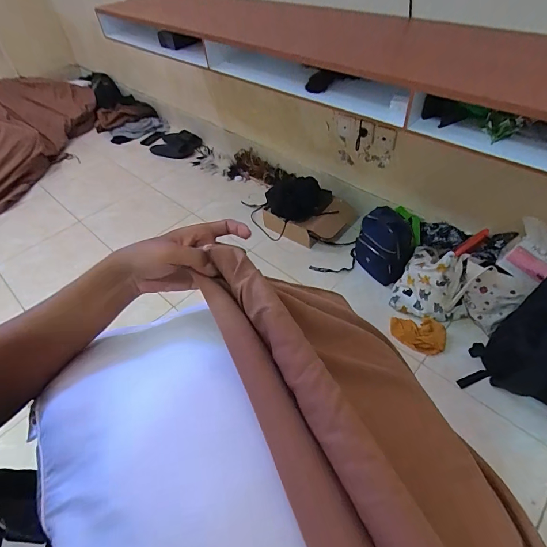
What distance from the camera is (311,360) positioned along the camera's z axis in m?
0.272

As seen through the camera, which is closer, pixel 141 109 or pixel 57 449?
pixel 57 449

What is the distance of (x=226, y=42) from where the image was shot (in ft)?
3.526

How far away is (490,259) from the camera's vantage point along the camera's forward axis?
108.2cm

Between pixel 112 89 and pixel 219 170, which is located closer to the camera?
pixel 219 170

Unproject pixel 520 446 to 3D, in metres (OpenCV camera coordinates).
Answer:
(0.639, 0.447, 0.883)

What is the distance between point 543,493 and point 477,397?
0.811 feet

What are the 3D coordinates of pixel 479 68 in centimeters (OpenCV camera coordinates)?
(52.3, -51.8, 86.6)

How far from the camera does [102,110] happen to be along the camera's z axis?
2087 mm

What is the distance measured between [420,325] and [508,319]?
0.834 feet

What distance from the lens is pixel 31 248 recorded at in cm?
159.3

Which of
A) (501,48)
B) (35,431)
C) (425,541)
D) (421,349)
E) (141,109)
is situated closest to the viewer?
(425,541)

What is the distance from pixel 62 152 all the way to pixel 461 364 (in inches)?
89.28

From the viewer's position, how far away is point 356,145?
4.285ft

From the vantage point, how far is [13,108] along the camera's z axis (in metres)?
1.941

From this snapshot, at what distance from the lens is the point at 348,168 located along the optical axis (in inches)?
57.54

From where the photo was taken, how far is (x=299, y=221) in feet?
4.615

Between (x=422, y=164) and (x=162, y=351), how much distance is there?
120.7 centimetres

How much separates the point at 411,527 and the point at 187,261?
270mm

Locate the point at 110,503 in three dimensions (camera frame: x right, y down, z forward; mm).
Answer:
(-119, 167, 249)

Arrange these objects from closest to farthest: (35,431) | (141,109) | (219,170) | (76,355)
(35,431) → (76,355) → (219,170) → (141,109)

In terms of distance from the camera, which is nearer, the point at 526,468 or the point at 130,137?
the point at 526,468

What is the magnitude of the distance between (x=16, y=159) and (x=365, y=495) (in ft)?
7.347
